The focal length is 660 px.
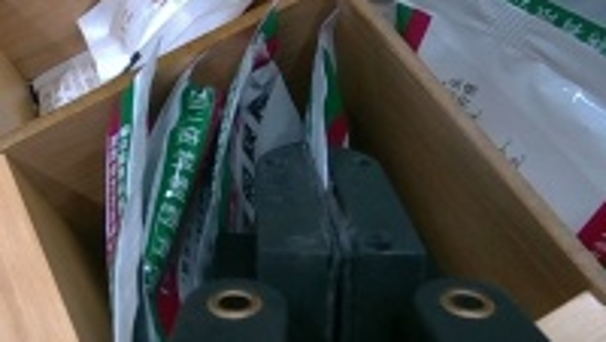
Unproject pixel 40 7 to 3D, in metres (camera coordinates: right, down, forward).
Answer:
(-0.072, -0.045, 0.174)

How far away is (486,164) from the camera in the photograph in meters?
0.105

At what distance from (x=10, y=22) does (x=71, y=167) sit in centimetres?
7.4

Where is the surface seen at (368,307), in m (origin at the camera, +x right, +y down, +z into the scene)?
(0.007, 0.016, 0.077)

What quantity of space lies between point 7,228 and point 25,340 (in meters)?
0.019

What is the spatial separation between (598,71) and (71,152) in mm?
91

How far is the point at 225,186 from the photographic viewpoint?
9.5 cm

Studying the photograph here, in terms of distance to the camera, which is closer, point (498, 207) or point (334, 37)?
point (498, 207)

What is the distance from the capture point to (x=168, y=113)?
4.31 inches

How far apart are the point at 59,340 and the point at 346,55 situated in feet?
0.233

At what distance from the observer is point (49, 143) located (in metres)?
0.113

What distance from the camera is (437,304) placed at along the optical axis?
0.069 metres

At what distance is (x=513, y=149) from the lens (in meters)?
0.127

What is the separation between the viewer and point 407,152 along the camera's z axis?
12.8 centimetres

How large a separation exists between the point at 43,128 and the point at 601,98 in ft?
0.309

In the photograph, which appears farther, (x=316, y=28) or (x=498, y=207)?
(x=316, y=28)

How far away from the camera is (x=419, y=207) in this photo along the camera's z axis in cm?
12.5

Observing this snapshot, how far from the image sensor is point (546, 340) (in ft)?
0.211

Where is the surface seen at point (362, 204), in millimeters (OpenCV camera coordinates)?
(8, 4, 88)

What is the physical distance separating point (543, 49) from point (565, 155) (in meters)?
0.019
